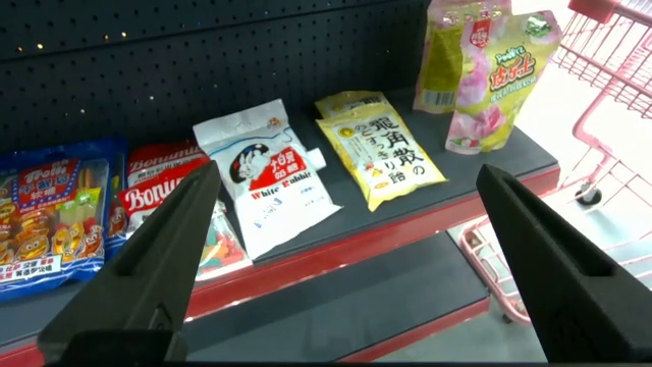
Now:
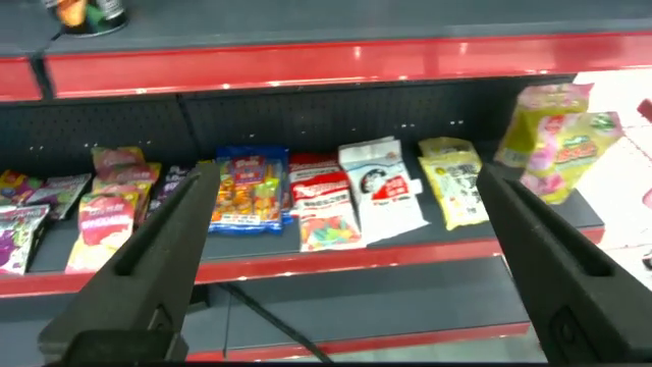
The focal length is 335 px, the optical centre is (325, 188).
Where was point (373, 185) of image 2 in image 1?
[251, 167]
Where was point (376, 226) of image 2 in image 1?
[263, 230]
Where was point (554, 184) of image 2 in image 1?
[493, 120]
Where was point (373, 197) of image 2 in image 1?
[252, 185]
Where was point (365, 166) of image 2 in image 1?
[236, 144]
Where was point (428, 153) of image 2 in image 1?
[328, 113]
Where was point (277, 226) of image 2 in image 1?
[96, 266]
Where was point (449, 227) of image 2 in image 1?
[372, 207]
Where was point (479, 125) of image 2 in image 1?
[387, 68]
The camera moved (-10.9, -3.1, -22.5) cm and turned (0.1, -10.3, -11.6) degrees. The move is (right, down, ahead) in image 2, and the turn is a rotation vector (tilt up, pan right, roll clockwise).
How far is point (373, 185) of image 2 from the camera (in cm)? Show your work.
In image 1: (251, 167)
Lens distortion: small
With the camera's turn undone = (251, 167) rotated by (-0.1, 10.3, 11.6) degrees = (317, 160)
Parallax in x = 317 - 373 = -56 px
Pixels from centre = 317 - 325 = -8 px
Depth = (focal length · move right - pixels from centre · move ahead) / parallax = (335 · (-10.9) - (-8) · (-22.5)) / (-56) = (-3651.5 - 180) / (-56) = -3831.5 / (-56) = 68.4 cm
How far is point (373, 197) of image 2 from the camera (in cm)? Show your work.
In image 1: (252, 185)
Lens distortion: small
With the camera's turn undone = (252, 185) rotated by (-0.1, 10.3, 11.6) degrees = (315, 177)
Parallax in x = 315 - 373 = -58 px
Pixels from centre = 315 - 325 = -10 px
Depth = (focal length · move right - pixels from centre · move ahead) / parallax = (335 · (-10.9) - (-10) · (-22.5)) / (-58) = (-3651.5 - 225) / (-58) = -3876.5 / (-58) = 66.8 cm
